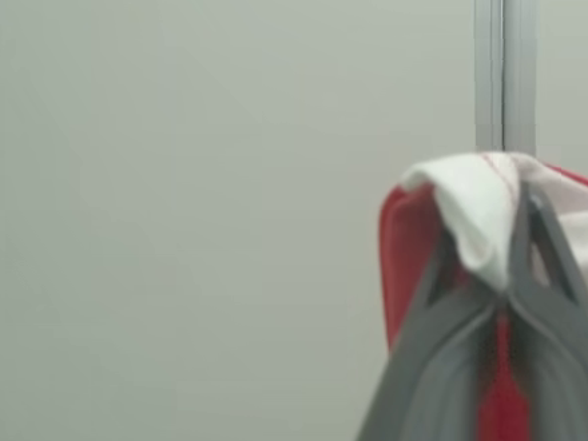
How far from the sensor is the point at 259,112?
70.3cm

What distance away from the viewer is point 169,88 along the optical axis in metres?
0.71

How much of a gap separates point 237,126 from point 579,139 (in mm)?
369

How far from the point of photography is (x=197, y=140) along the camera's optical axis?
2.325 feet

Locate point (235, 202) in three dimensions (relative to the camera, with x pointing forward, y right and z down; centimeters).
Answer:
(71.1, -5.4, -1.9)

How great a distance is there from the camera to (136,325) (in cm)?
72.4

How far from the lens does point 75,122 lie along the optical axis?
2.342 feet

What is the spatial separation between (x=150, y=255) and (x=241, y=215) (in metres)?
0.09

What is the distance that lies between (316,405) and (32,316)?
27.9 cm

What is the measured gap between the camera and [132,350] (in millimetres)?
726

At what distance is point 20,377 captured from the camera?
0.73 meters

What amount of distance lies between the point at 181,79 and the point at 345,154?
0.572 ft

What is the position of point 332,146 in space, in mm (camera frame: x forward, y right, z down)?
(702, 38, -77)

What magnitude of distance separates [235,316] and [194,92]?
226 mm

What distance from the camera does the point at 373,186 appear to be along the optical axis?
0.70 meters

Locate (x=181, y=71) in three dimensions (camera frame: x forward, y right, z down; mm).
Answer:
(704, -107, -148)

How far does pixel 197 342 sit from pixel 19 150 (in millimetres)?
246

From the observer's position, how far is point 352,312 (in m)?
0.71
